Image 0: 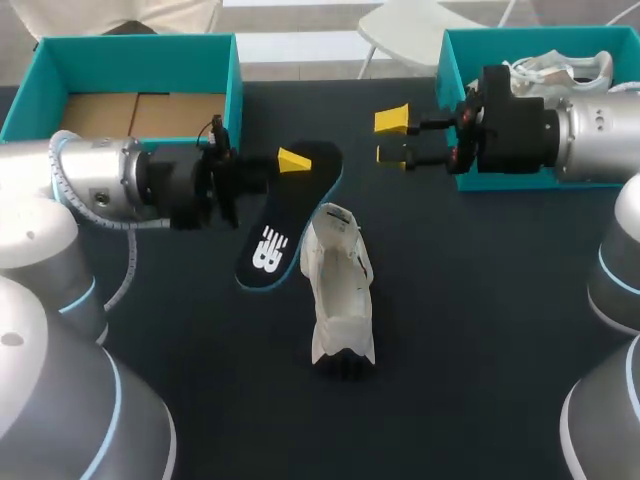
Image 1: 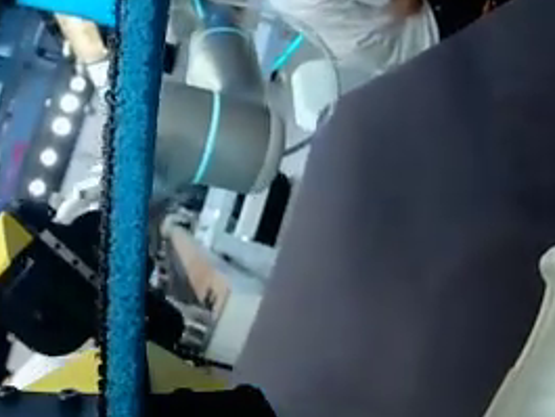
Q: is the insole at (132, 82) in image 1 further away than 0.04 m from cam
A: Yep
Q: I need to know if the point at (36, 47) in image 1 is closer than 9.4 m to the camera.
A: Yep
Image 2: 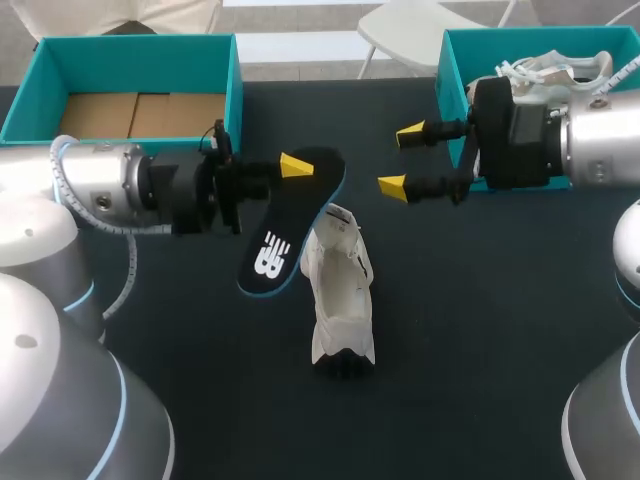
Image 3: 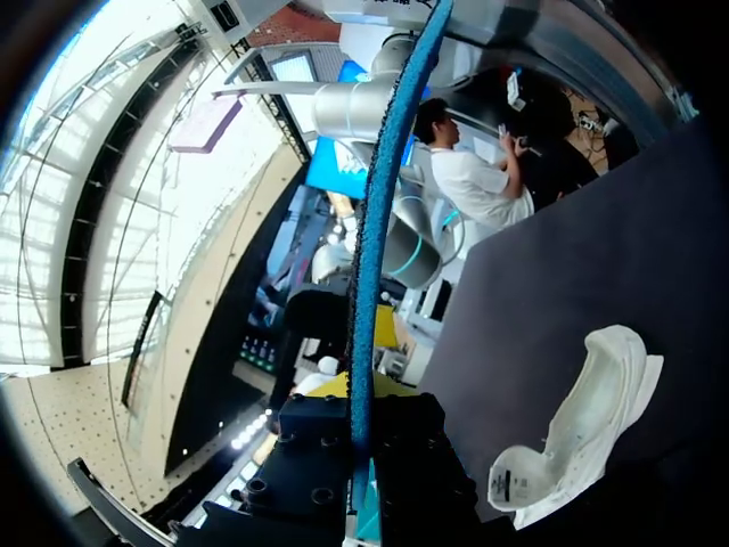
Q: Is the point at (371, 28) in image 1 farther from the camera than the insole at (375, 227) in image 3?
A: Yep
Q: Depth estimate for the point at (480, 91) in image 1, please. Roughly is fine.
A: 0.5 m
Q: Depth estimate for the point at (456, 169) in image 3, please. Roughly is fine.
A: 0.9 m
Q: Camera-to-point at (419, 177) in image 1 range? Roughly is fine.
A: 0.6 m
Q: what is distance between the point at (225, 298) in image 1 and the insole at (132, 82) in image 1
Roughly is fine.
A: 2.7 m
